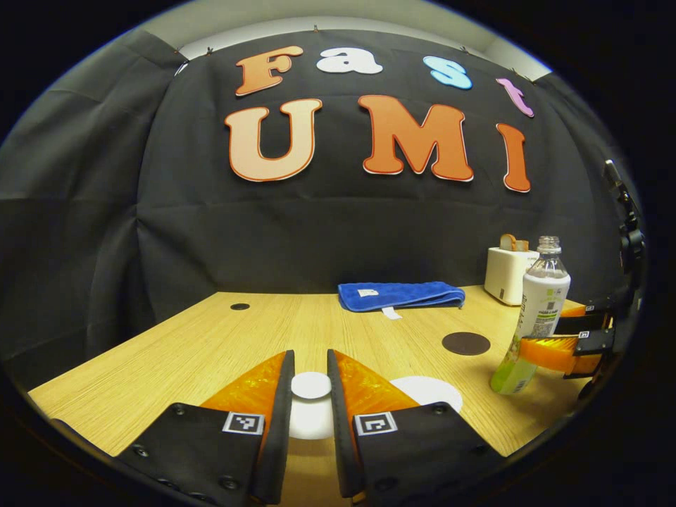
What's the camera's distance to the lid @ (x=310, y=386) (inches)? 4.0 in
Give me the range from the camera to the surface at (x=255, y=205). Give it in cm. 58.6 cm
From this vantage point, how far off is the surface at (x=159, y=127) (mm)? 458 mm
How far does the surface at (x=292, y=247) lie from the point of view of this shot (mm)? 616 mm
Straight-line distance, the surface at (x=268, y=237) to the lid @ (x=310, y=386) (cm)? 55.4 cm
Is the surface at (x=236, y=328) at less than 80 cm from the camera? yes
